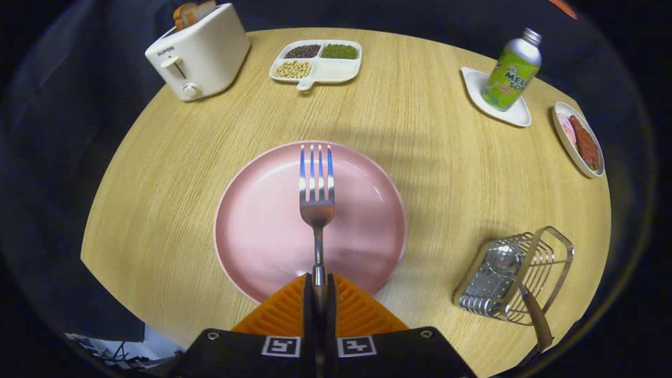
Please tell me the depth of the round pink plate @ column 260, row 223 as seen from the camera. about 24.4 cm
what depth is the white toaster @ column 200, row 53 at about 24.5 cm
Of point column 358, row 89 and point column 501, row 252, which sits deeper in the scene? point column 358, row 89
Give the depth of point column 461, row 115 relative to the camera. about 29.6 cm
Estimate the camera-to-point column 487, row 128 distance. about 28.4 cm
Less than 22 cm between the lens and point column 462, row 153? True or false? false
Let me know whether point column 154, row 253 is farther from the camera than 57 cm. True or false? false
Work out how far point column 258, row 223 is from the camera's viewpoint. about 24.4 cm
